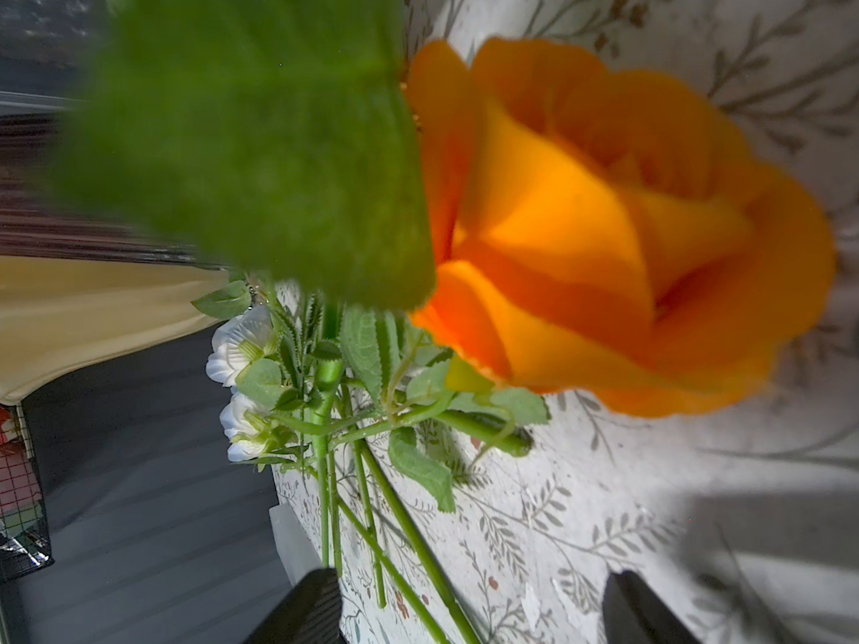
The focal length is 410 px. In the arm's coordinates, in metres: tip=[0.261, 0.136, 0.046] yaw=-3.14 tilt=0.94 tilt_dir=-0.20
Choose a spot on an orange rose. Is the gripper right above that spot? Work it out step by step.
Orange rose: at (575, 221)
Where the gripper would land: (593, 518)
Error right in the picture ≈ 0.026 m (measured in the arm's xy plane; from this camera angle, the point appears left of the landing spot)
Error up in the picture ≈ 0.077 m
Picture right, in the arm's axes = (cos(yaw), sin(yaw)) = (cos(-3.14), sin(-3.14)) = (-1.000, -0.002)
Picture up, in the arm's axes = (-sin(yaw), cos(yaw)) = (0.002, -1.000)
Move = error right × picture right + error up × picture up = 0.026 × (-1.000, -0.002) + 0.077 × (0.002, -1.000) = (-0.026, -0.077) m
Goal = tip + move = (0.261, 0.136) + (-0.026, -0.077) = (0.235, 0.059) m
Distance to move = √((-0.026)² + (-0.077)²) = 0.081 m
Lined up (within 0.02 m)? 0.081 ≥ 0.02, so no
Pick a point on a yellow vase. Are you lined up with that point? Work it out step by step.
Yellow vase: at (27, 318)
Where the gripper would land: (593, 518)
Error right in the picture ≈ -0.407 m
Error up in the picture ≈ 0.005 m
Picture right, in the arm's axes = (cos(yaw), sin(yaw)) = (cos(-3.14), sin(-3.14)) = (-1.000, -0.002)
Picture up, in the arm's axes = (-sin(yaw), cos(yaw)) = (0.002, -1.000)
Move = error right × picture right + error up × picture up = -0.407 × (-1.000, -0.002) + 0.005 × (0.002, -1.000) = (0.407, -0.004) m
Goal = tip + move = (0.261, 0.136) + (0.407, -0.004) = (0.668, 0.132) m
Distance to move = √(0.407² + (-0.004)²) = 0.407 m
Lined up (within 0.02 m)? 0.407 ≥ 0.02, so no
